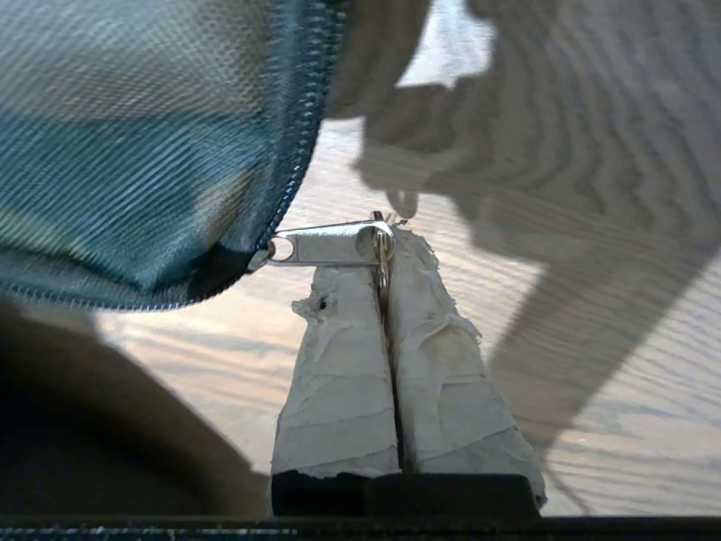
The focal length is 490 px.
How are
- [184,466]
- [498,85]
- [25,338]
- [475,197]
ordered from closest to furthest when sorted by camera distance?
[498,85]
[475,197]
[25,338]
[184,466]

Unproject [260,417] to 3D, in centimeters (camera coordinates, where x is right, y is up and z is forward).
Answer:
(-9.0, -13.1, 42.7)

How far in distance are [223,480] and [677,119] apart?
48.8cm

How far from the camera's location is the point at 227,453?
18.31 inches

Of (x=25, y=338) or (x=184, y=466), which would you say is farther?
(x=184, y=466)

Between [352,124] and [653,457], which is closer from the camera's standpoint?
[352,124]

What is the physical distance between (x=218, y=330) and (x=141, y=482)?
16.9 cm

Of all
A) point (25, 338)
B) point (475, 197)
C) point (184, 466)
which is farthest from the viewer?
point (184, 466)

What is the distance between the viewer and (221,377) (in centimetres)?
39.9

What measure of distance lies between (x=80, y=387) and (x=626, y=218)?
0.445 meters

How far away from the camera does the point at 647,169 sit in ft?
0.882

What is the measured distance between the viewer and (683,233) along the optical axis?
0.288 metres

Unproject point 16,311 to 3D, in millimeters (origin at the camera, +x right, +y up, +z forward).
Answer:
(-271, -32, 365)

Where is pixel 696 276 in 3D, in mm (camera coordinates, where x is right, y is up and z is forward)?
(204, -3, 304)

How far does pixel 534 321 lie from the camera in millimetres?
337

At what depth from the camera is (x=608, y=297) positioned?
319 mm

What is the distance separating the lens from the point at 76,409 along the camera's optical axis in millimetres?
434

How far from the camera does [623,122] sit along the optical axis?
25.6cm

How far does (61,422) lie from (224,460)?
0.154 m

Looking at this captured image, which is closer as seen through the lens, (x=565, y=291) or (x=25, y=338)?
(x=565, y=291)

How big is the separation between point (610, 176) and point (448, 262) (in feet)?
0.336

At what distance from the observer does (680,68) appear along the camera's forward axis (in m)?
0.240

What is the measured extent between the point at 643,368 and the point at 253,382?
29.4 centimetres
